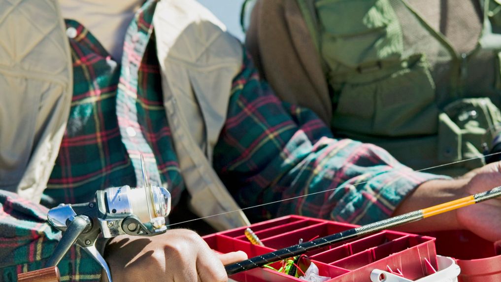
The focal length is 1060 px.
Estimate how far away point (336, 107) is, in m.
1.699
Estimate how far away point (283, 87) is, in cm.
165.5
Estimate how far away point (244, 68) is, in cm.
157.8
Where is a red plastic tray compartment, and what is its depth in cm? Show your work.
Position in the image: (327, 258)
Edge pixels: (209, 245), (435, 262)
Apparent size = sqrt((435 - 209)^2 + (262 - 245)^2) = 227 px
Real size ≈ 24.7 cm
Depth = focal length * real size / apparent size = 1060 * 24.7 / 227 = 115.3 cm
